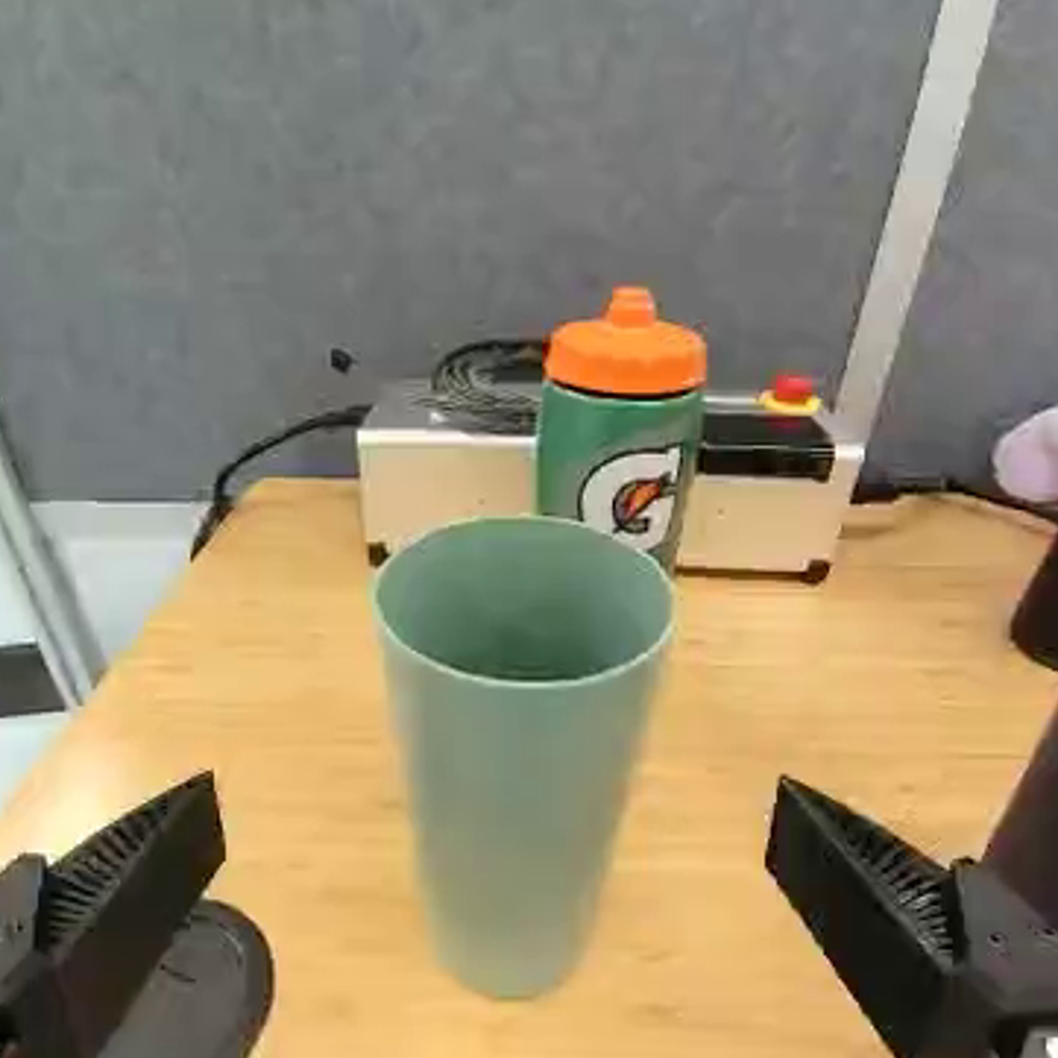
Q: Which of the black disc or the bottle at column 625, row 376 could be slid left, as the camera sees it, without getting any closer to the other?
A: the black disc
Q: If you stood facing the lens, would the green cup be on your right compared to the black disc?
A: no
Q: If this photo were flipped upside down, would the green cup appear above the black disc?
A: no
